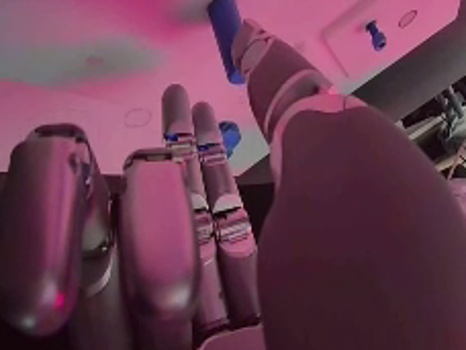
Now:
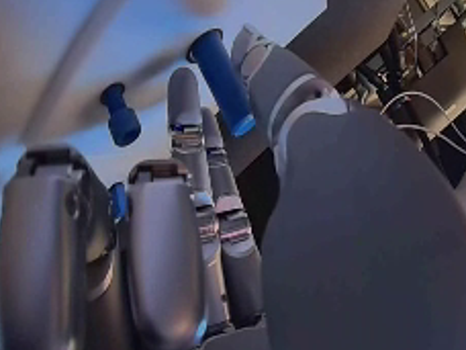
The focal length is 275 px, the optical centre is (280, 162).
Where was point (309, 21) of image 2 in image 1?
[444, 26]
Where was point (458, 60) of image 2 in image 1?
out of view
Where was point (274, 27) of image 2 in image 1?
[429, 23]
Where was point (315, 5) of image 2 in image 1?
[450, 15]
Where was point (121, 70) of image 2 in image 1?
[378, 15]
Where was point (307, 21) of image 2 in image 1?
[443, 25]
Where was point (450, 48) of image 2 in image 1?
out of view
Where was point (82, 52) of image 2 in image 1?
out of view
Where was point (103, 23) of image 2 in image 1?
out of view
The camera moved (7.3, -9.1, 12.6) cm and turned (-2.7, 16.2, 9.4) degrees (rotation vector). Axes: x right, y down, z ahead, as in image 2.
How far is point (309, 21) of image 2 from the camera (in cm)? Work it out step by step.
In image 1: (444, 26)
Lens distortion: too large to triangulate
Depth ~ 22.7 cm
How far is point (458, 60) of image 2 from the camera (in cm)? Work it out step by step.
In image 1: out of view, so can't triangulate
Depth ~ 120.5 cm
